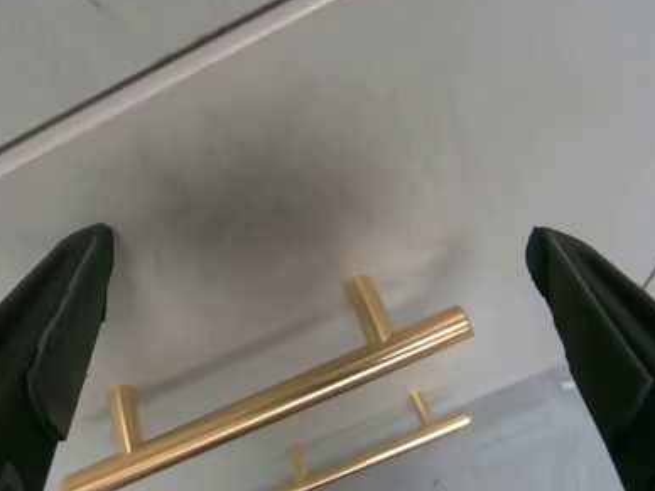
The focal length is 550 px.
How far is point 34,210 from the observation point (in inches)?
4.61

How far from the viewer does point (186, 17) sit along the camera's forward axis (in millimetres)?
101

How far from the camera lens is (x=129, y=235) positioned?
0.419 feet

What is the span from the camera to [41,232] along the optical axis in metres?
0.119

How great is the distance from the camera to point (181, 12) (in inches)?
3.93

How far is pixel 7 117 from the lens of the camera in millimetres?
101

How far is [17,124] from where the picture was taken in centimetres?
10.3

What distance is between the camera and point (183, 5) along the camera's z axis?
0.324ft

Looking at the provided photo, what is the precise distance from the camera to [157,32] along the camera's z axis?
0.101m
